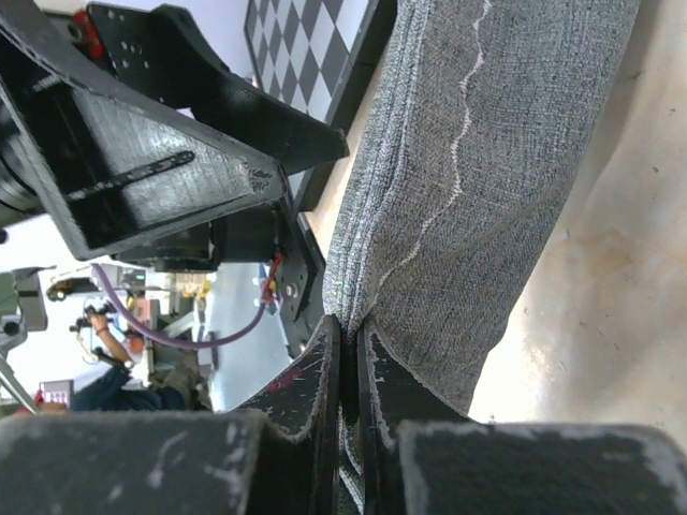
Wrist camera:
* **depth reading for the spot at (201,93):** 0.25 m
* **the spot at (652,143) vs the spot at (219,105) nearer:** the spot at (652,143)
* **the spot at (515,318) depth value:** 0.20 m
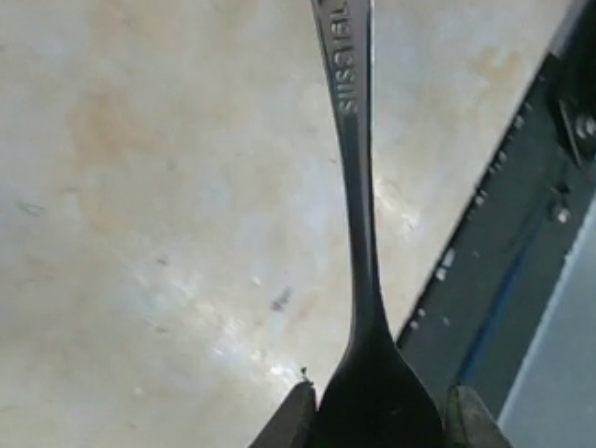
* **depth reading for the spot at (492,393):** 0.43 m
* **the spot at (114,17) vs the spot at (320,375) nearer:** the spot at (114,17)
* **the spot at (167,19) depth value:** 0.24 m
